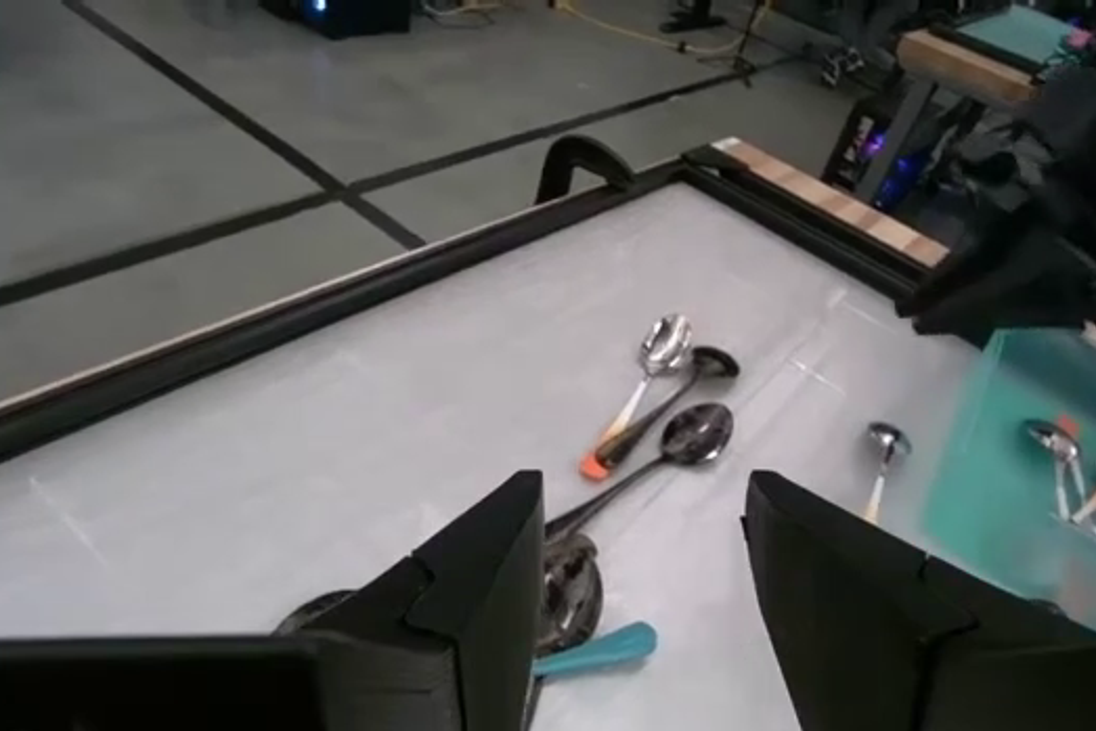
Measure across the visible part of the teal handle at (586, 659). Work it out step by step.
Real span: about 5.7 cm
Opposite edges: (544, 675), (654, 634)
Apparent span = sqrt((654 - 544)^2 + (675 - 634)^2) = 117 px
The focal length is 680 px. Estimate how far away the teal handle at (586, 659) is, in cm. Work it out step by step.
Distance from the camera = focal length * real span / apparent span = 680 * 5.7 / 117 = 33.1 cm
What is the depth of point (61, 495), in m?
0.33
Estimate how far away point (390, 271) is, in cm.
49.9
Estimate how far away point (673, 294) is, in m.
0.58
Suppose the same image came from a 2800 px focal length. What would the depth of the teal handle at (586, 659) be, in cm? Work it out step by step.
Distance from the camera = focal length * real span / apparent span = 2800 * 5.7 / 117 = 136.4 cm
